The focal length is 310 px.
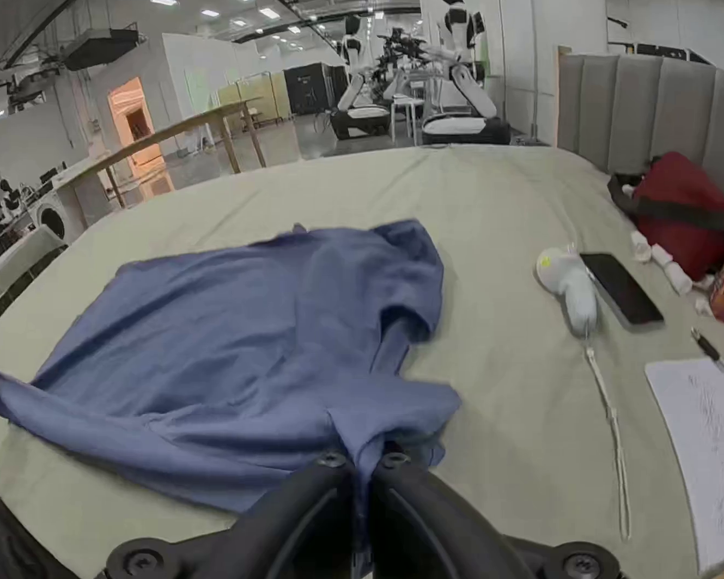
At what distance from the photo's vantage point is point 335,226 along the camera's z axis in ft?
1.713

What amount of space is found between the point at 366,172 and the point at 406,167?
0.104 m

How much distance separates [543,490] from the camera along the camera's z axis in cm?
16.4

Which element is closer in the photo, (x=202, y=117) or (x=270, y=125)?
(x=202, y=117)

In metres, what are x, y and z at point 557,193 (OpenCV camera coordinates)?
(0.405, -0.207, 0.544)

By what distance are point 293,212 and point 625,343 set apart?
0.588 m

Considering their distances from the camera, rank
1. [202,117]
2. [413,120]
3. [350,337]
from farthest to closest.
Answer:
1. [413,120]
2. [202,117]
3. [350,337]

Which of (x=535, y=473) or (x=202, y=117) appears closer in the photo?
(x=535, y=473)

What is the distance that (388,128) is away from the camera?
3435mm

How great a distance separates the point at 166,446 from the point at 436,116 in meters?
2.708

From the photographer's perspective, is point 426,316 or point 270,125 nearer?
point 426,316

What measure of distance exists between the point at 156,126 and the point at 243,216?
7.299 m

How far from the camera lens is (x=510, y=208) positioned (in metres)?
0.502

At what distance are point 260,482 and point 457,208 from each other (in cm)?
50.1

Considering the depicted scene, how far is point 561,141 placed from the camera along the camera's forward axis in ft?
2.663

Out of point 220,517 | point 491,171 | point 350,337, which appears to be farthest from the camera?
point 491,171

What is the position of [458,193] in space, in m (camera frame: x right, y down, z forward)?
(0.190, -0.193, 0.579)

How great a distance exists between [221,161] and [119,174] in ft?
11.050

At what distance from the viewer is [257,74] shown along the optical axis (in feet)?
19.443

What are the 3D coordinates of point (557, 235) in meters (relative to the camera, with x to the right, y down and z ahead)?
(0.303, -0.089, 0.417)

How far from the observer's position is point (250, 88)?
6.081 meters

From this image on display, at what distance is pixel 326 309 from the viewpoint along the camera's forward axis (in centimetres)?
31.6

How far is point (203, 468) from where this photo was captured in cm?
17.0
